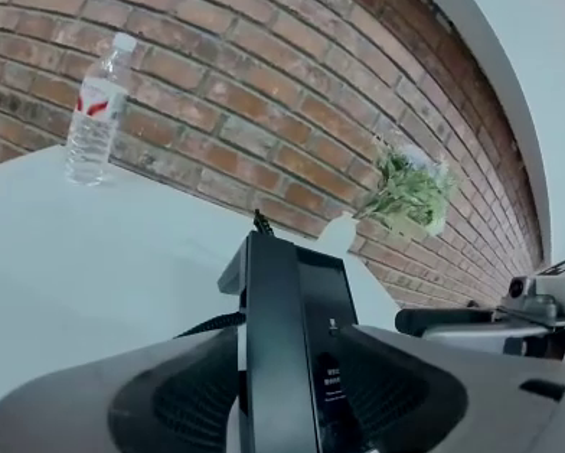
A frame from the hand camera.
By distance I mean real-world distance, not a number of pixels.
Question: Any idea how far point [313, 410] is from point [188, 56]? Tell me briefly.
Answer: Around 0.524 metres.

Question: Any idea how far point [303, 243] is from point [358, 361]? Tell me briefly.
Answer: Around 0.446 metres.

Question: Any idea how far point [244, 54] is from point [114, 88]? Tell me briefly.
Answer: Around 0.240 metres.

